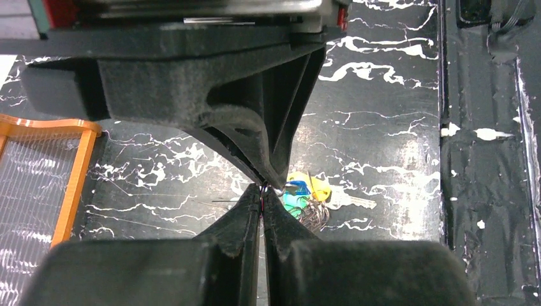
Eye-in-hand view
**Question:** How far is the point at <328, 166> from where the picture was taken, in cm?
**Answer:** 29.9 cm.

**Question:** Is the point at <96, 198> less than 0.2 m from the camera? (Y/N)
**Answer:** N.

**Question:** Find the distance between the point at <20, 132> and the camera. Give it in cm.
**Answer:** 39.8 cm.

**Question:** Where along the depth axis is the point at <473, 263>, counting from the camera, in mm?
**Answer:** 241 mm.

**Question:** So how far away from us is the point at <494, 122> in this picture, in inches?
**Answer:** 10.8 in.

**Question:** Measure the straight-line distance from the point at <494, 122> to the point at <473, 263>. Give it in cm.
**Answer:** 14.1 cm.

